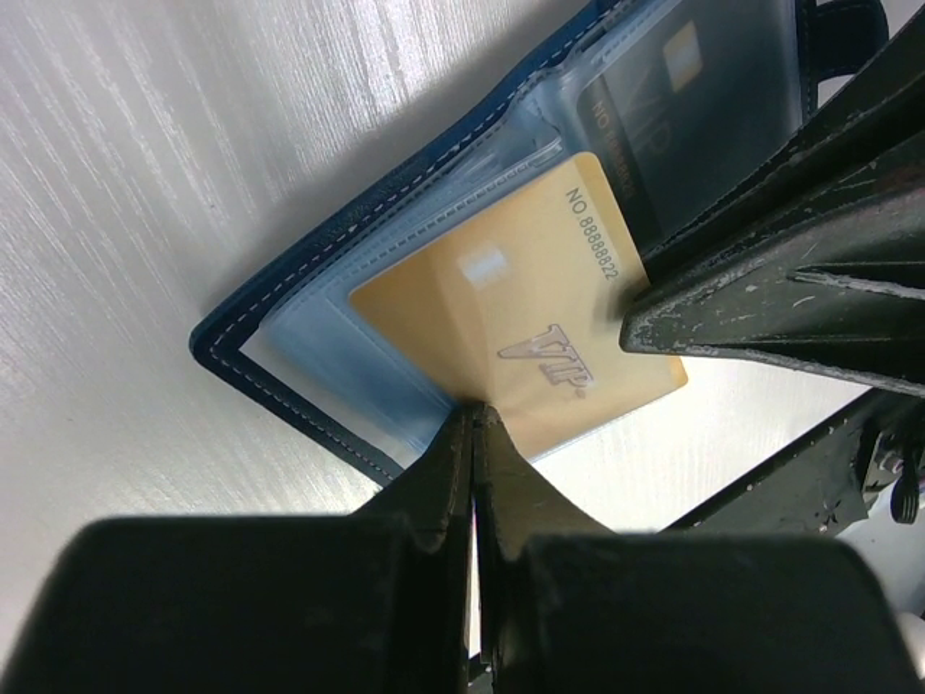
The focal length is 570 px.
Is the gripper positioned right of where the card holder at column 286, row 340 is?
(A) Yes
(B) No

A

Moving the gold card horizontally to reach the card holder at column 286, row 340: right or left?
(A) left
(B) right

A

